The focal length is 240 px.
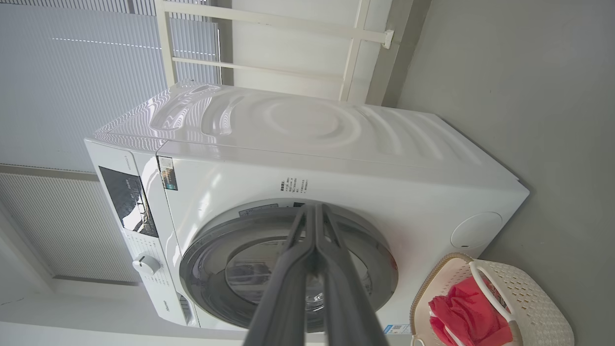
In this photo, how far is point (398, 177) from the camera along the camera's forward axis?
1.428 ft

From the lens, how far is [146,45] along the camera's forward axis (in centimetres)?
123.5

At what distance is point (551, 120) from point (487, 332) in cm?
43.5

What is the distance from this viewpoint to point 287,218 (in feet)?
1.410

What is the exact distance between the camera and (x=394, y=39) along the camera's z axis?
3.775 ft

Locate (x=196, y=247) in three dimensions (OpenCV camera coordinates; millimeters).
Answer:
(-208, 140, 443)

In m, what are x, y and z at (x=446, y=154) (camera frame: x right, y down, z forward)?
(0.316, -0.043, 0.558)

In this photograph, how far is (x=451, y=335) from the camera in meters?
0.457

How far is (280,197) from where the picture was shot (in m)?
0.438

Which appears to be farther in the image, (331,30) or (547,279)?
(331,30)

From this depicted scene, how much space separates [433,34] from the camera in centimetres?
98.8

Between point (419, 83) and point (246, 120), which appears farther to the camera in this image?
point (419, 83)

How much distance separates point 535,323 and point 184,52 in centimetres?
158.1

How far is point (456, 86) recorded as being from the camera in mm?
807

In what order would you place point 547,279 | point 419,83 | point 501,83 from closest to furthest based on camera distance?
point 547,279 → point 501,83 → point 419,83

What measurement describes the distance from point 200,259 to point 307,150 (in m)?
0.297

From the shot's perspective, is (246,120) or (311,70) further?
(311,70)

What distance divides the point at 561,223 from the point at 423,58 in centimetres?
84.3

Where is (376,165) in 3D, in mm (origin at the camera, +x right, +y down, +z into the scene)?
(130, -14, 464)

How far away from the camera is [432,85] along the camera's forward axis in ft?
3.130

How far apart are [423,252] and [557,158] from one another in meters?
0.311

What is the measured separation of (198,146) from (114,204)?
20.4 centimetres

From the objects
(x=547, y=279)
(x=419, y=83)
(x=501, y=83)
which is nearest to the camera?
(x=547, y=279)
